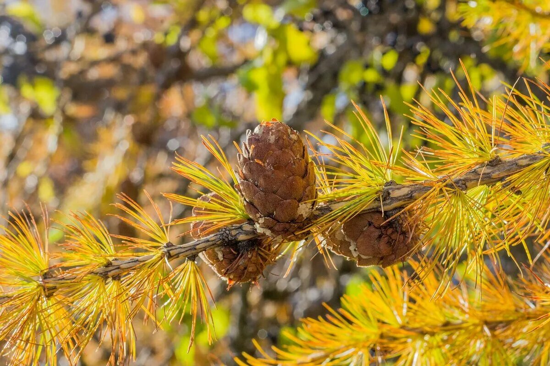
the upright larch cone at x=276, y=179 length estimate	3.4 centimetres.
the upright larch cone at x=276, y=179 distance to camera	22.7 centimetres.
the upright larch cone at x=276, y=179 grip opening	2.3 centimetres.
